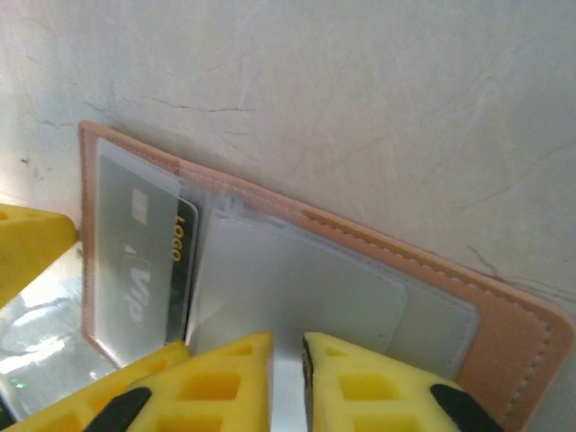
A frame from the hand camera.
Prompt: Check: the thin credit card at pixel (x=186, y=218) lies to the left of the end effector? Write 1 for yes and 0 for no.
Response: 1

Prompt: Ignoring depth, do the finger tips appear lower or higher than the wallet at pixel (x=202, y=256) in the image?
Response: lower

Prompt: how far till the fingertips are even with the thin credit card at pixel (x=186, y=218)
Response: 30 mm

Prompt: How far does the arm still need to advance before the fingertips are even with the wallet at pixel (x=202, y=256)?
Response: 24 mm

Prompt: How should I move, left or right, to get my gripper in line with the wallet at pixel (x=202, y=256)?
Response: left

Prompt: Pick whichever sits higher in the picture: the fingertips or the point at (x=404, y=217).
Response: the point at (x=404, y=217)

